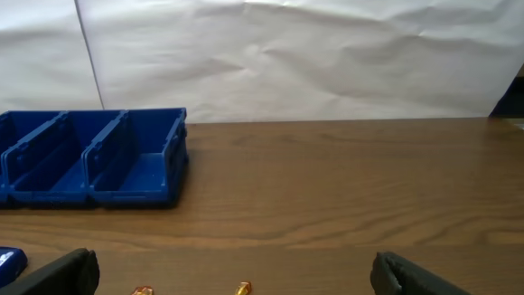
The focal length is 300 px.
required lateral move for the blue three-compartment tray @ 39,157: left
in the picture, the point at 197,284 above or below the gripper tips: below
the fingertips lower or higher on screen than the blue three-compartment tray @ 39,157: lower
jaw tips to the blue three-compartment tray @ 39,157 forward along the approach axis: 28 cm
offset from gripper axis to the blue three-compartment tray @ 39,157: left 28 cm, down 11 cm
